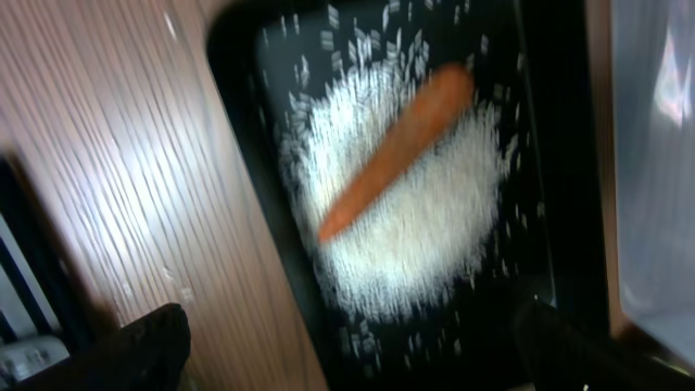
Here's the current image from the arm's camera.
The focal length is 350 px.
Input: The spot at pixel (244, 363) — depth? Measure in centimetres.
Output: 25.6 centimeters
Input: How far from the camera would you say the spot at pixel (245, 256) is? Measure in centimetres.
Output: 23.4 centimeters
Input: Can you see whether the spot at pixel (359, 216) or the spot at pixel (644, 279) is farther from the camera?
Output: the spot at pixel (644, 279)
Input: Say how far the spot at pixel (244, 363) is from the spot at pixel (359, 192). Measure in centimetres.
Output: 15.7 centimeters
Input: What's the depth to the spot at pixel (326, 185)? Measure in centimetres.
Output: 22.2 centimeters
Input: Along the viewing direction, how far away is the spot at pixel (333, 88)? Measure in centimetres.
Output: 20.8 centimeters
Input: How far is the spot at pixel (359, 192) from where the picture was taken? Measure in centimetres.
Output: 20.7 centimeters
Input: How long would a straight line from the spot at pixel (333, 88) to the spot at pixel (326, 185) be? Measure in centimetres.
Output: 5.9 centimeters
